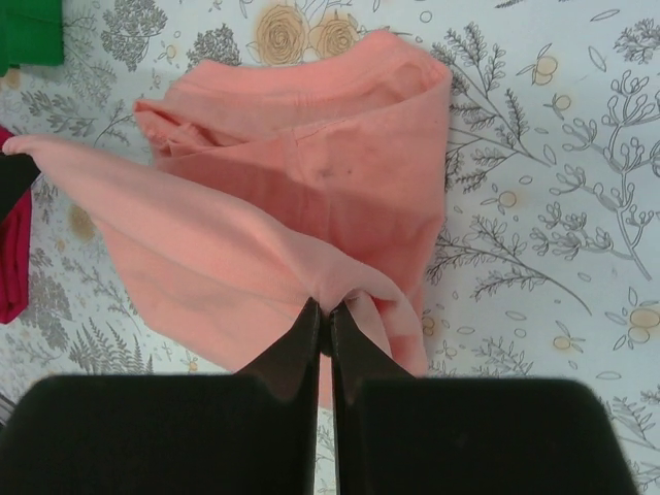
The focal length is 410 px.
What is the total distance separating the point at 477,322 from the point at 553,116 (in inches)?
4.91

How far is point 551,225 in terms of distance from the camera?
0.220 meters

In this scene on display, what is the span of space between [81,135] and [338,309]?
0.365 meters

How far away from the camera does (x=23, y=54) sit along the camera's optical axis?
32.6 centimetres

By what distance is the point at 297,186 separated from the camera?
25.3 centimetres

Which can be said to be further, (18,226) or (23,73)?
(18,226)

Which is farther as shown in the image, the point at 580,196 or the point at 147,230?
the point at 580,196

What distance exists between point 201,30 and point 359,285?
245mm

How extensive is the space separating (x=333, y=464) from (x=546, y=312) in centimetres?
21.1

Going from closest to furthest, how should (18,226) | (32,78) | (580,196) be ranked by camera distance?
(580,196) → (32,78) → (18,226)

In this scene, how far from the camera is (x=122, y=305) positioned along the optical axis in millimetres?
414

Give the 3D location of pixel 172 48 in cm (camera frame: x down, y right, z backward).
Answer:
(-15.3, -11.9, -30.3)

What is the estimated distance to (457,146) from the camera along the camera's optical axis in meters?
0.231

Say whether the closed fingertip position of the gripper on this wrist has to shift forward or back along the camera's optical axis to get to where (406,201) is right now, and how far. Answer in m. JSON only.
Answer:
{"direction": "forward", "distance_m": 0.087}

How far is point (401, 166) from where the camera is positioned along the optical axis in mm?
233

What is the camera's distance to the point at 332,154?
242 mm

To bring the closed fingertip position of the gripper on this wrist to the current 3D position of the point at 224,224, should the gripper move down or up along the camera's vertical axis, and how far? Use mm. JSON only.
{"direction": "up", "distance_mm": 30}

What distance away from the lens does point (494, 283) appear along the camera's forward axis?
0.241 metres

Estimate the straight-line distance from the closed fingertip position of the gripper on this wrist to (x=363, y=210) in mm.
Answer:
106

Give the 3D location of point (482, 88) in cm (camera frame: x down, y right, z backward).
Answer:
(-8.9, 8.2, -21.8)

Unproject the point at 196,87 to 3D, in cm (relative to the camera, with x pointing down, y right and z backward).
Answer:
(-11.6, -9.4, -28.4)

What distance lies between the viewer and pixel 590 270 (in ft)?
0.711

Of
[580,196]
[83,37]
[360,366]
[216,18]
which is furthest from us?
[83,37]

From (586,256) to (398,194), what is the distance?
106mm

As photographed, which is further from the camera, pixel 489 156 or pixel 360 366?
pixel 489 156

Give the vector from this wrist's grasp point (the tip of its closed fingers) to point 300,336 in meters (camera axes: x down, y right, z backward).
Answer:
(0.002, -0.006, 0.048)

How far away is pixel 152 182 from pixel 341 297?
0.115m
